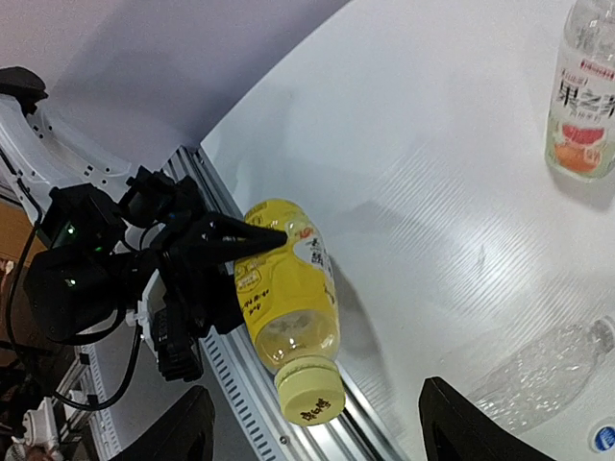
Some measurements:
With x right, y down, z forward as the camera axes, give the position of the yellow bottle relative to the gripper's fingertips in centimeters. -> (-1.2, -1.8, 11.0)
